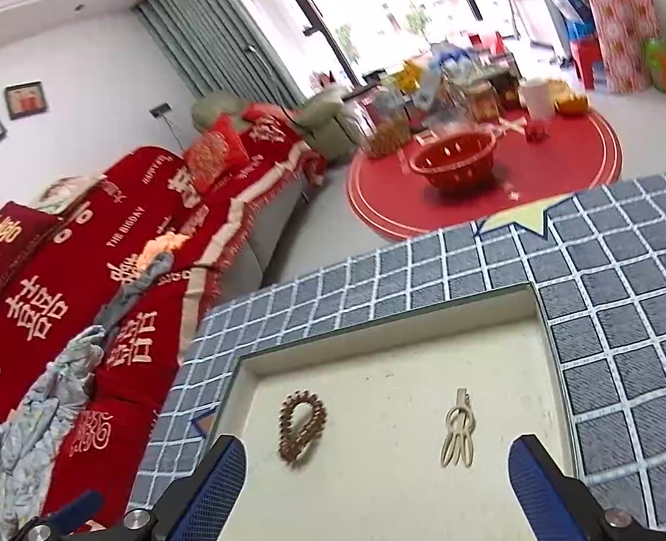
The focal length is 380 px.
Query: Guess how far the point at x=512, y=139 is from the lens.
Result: 30.9 inches
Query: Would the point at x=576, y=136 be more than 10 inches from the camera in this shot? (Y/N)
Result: Y
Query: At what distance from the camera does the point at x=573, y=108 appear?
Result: 28.7 inches
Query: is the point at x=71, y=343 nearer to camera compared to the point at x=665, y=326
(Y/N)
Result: N
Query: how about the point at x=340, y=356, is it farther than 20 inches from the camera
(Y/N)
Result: N
